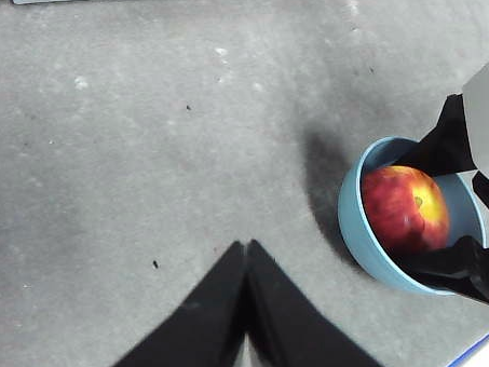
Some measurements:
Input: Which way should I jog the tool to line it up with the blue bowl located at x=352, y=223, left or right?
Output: I'm going with right.
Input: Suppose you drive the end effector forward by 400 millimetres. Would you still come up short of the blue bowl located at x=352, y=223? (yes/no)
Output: No.
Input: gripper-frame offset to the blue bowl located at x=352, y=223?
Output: Move the gripper 74 millimetres to the right, 110 millimetres down and 199 millimetres forward.
